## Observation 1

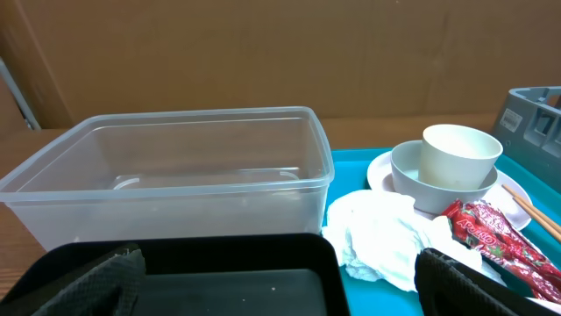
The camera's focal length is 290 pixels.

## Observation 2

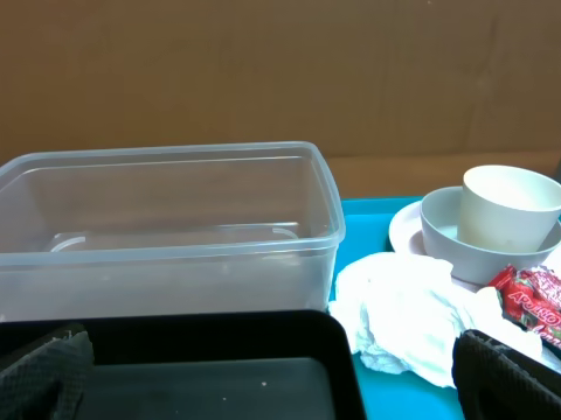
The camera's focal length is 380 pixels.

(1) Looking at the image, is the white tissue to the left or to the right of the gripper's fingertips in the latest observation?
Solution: right
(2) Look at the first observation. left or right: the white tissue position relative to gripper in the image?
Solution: right
